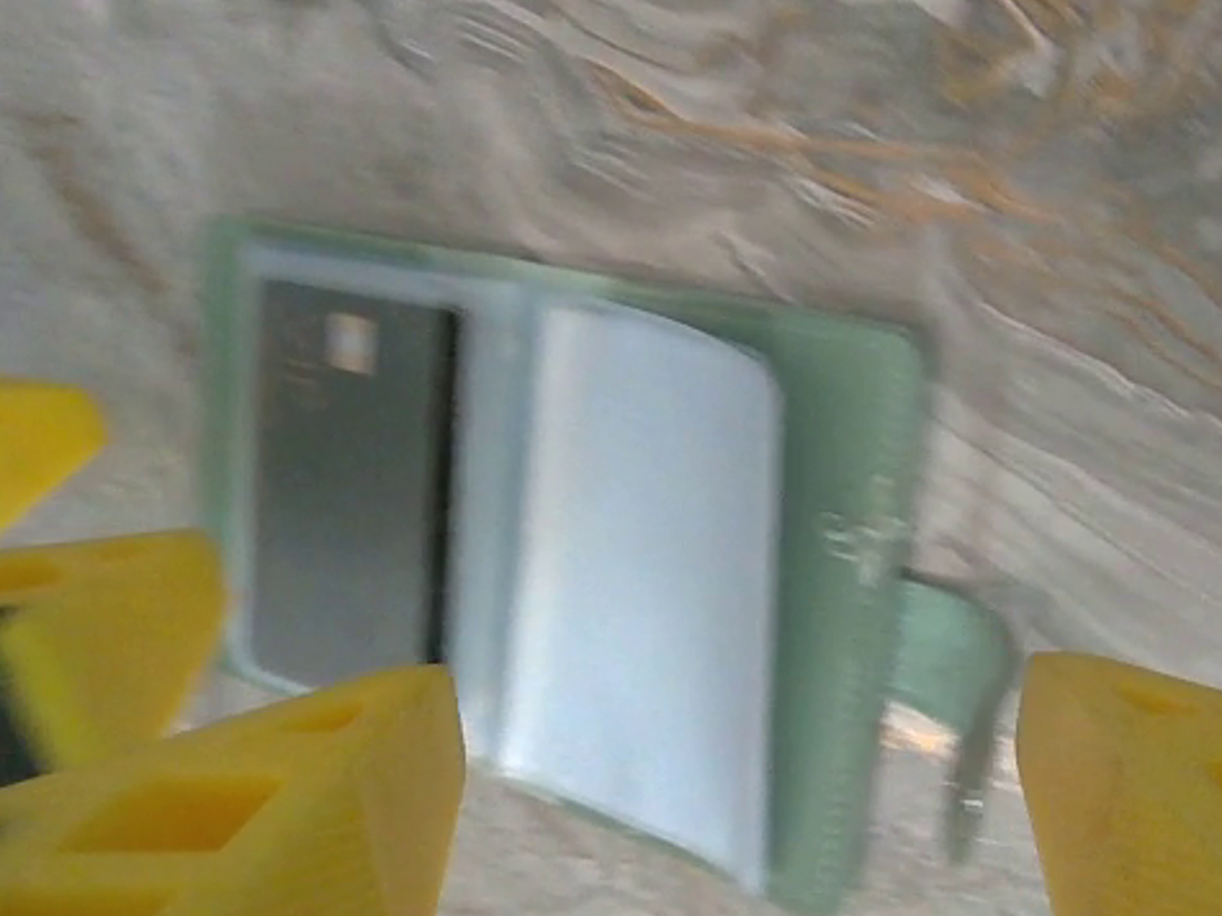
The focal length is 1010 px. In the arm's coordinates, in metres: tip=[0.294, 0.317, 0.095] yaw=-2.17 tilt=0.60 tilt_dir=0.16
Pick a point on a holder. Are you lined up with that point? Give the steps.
Holder: at (842, 559)
Where the gripper would land if it went straight down: (941, 533)
Error right in the image ≈ -0.016 m
Error up in the image ≈ -0.005 m
Image right, in the arm's axes = (cos(yaw), sin(yaw)) = (cos(-2.17), sin(-2.17)) = (-0.564, -0.826)
Image up, in the arm's axes = (-sin(yaw), cos(yaw)) = (0.826, -0.564)
Move = error right × image right + error up × image up = -0.016 × (-0.564, -0.826) + (-0.005) × (0.826, -0.564) = (0.005, 0.016) m
Target = tip + move = (0.294, 0.317) + (0.005, 0.016) = (0.299, 0.333) m
Distance to move = √(0.005² + 0.016²) = 0.017 m
Lined up (within 0.02 m)? 0.017 < 0.02, so yes
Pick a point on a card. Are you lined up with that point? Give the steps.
Card: at (353, 482)
Where the gripper would land if it went straight down: (941, 533)
Error right in the image ≈ -0.120 m
Error up in the image ≈ 0.003 m
Image right, in the arm's axes = (cos(yaw), sin(yaw)) = (cos(-2.17), sin(-2.17)) = (-0.564, -0.826)
Image up, in the arm's axes = (-sin(yaw), cos(yaw)) = (0.826, -0.564)
Move = error right × image right + error up × image up = -0.120 × (-0.564, -0.826) + 0.003 × (0.826, -0.564) = (0.070, 0.097) m
Target = tip + move = (0.294, 0.317) + (0.070, 0.097) = (0.364, 0.414) m
Distance to move = √(0.070² + 0.097²) = 0.120 m
Lined up (within 0.02 m)? 0.120 ≥ 0.02, so no
